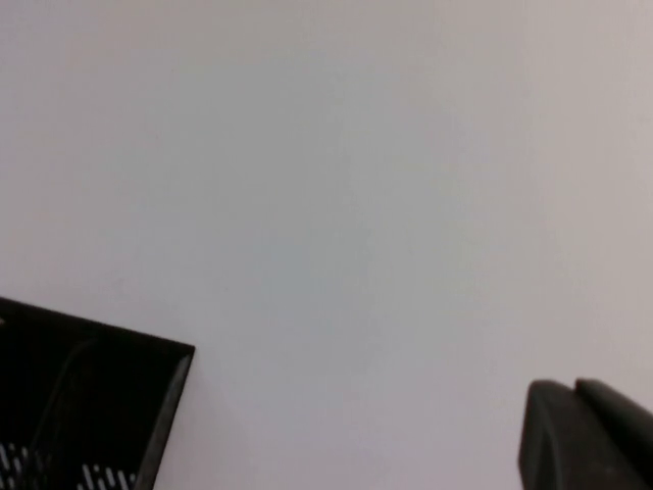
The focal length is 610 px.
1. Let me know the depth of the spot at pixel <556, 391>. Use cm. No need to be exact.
11 centimetres
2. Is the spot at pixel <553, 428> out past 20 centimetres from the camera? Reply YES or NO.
NO
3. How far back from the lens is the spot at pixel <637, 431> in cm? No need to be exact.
9 centimetres
